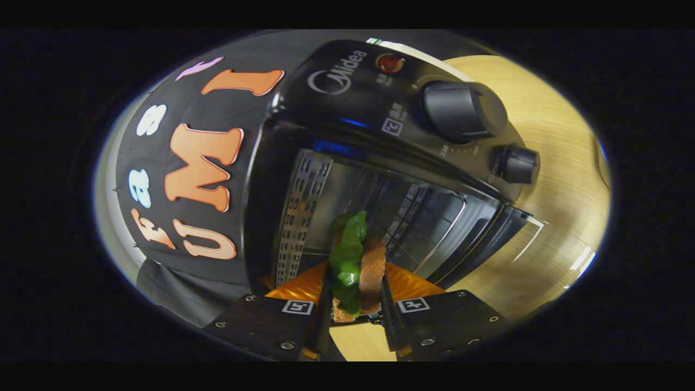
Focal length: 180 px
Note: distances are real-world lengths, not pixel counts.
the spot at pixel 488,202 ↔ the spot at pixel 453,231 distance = 0.055 m
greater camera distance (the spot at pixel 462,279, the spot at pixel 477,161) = the spot at pixel 462,279
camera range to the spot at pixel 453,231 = 0.152 m
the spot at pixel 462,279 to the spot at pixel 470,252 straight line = 0.045 m
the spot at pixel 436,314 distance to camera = 0.053 m
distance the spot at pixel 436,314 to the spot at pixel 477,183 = 0.082 m
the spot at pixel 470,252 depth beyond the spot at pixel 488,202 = 0.029 m
